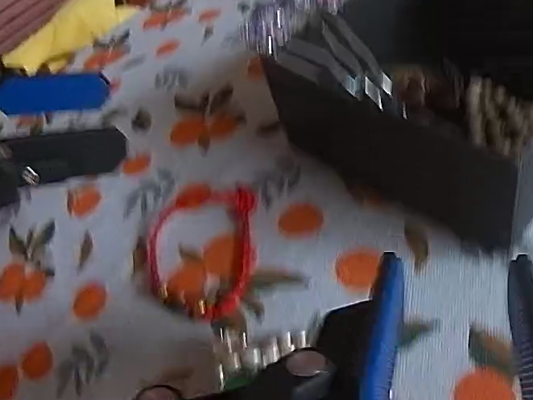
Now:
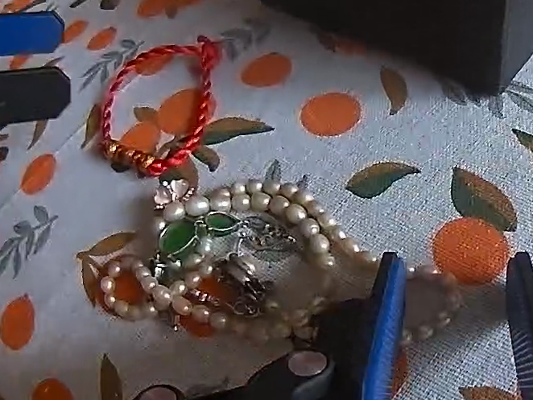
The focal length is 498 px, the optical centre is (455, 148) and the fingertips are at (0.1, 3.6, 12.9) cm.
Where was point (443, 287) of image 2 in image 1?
out of view
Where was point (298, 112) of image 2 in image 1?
[332, 266]
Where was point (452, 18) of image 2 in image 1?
[469, 196]
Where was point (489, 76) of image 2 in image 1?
[502, 238]
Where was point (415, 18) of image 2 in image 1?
[435, 189]
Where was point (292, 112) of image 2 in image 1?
[327, 265]
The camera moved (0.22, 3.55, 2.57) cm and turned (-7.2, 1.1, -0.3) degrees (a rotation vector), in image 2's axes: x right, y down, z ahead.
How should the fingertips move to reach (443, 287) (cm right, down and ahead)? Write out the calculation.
In image 1: out of view, so can't triangulate
Depth by eye ≈ 12.9 cm
Right of the camera = (x - centre x) · depth / focal length = (443 - 455) · 12.9 / 498 = -0.3 cm
Down from the camera = (y - centre y) · depth / focal length = (287 - 148) · 12.9 / 498 = 3.6 cm
From the fingertips = (right, down, depth) - fingertips = (-0.3, 3.6, 12.9) - (0.1, 3.6, 12.9) = (-0.4, 0.0, 0.0) cm
Would the fingertips close on that exact spot? yes
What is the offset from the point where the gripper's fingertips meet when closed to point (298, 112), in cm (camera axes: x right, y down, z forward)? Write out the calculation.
In image 1: (332, 266)
Lens distortion: too large to triangulate
Depth by eye ≈ 16.9 cm
Right of the camera ≈ -5.5 cm
Down from the camera ≈ -1.3 cm
From the fingertips = (right, down, depth) - fingertips = (-5.5, -1.3, 16.9) - (0.1, 3.6, 12.9) = (-5.6, -4.9, 4.0) cm
Would the fingertips close on that exact spot? no
